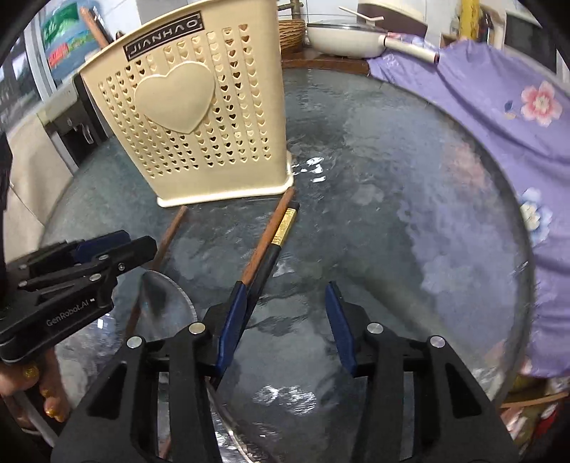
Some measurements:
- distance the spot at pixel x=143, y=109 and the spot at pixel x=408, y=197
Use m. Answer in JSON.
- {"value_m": 0.220}
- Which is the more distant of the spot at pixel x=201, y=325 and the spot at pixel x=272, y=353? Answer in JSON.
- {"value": "spot at pixel x=272, y=353"}
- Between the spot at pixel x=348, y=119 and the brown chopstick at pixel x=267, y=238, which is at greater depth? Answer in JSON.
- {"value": "spot at pixel x=348, y=119"}
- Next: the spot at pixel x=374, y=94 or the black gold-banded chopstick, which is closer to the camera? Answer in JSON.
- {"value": "black gold-banded chopstick"}
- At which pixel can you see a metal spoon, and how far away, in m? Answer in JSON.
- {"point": [163, 296], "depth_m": 0.132}
